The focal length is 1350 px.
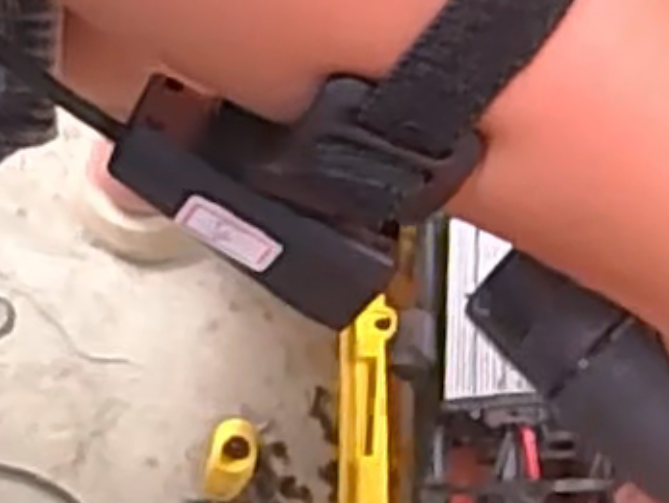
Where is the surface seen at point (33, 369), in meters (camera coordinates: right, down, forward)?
(-0.167, 0.066, 0.757)

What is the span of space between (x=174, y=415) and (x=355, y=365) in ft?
0.52

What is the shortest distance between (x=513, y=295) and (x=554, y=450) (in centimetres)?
28.5

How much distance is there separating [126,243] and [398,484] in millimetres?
208

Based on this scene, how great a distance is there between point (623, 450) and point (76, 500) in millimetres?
439

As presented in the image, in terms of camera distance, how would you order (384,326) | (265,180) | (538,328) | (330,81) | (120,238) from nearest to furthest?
(330,81) → (265,180) → (538,328) → (384,326) → (120,238)

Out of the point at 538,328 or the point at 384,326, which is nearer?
the point at 538,328

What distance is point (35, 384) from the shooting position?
754 mm

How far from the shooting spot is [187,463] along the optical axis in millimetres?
739

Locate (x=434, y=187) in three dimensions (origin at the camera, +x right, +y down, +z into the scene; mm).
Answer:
(20, -13, 274)

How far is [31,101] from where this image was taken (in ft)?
1.32

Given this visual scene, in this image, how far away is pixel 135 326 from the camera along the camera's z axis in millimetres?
764

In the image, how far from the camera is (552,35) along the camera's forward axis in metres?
0.25

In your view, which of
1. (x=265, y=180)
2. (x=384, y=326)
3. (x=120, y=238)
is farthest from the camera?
(x=120, y=238)

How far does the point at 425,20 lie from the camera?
9.71 inches

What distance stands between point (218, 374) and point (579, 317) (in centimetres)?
41.9

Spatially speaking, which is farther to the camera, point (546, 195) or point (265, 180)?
point (265, 180)

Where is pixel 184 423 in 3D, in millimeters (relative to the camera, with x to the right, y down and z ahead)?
(-83, 95, 746)

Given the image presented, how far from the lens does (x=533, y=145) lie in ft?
0.87

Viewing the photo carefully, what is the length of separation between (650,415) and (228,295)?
1.424 ft

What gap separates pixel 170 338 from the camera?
761 millimetres

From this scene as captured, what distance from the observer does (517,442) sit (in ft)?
1.98

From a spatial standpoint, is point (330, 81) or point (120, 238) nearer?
point (330, 81)
